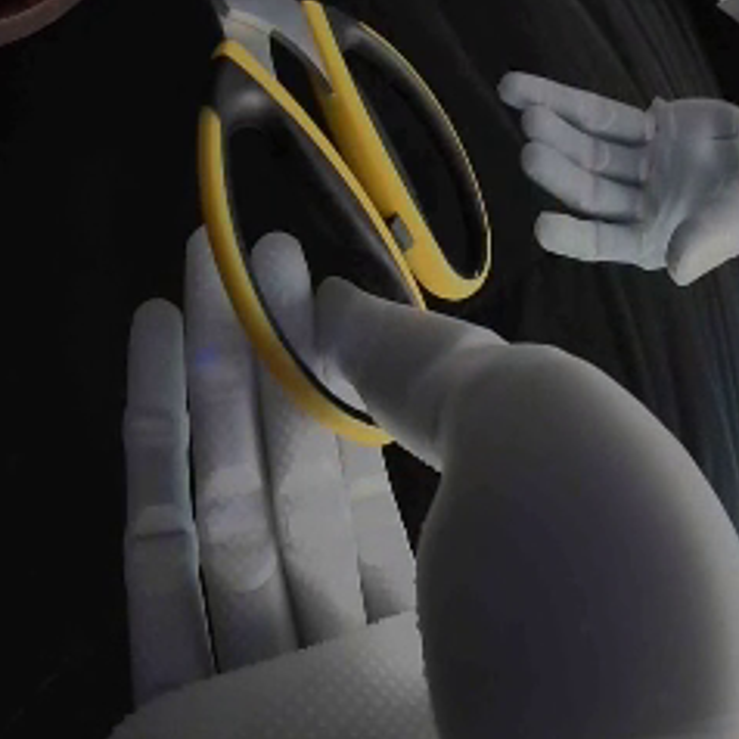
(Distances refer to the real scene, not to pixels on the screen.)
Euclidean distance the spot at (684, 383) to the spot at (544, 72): 829 mm
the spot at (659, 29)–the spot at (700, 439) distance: 1566 mm
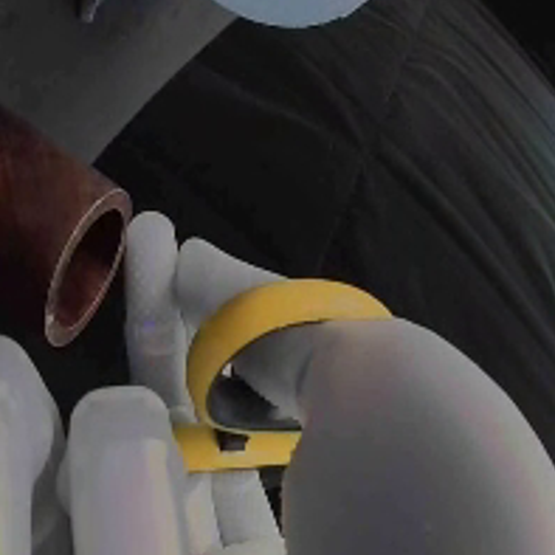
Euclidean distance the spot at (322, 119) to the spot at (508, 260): 749 mm
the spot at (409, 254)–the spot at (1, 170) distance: 956 mm
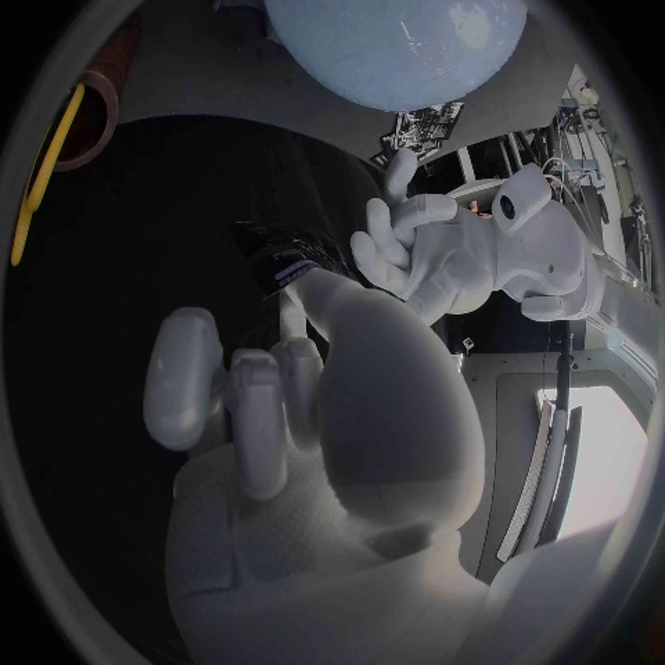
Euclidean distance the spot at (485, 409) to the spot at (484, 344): 1106 mm
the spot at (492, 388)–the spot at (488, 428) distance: 612 mm
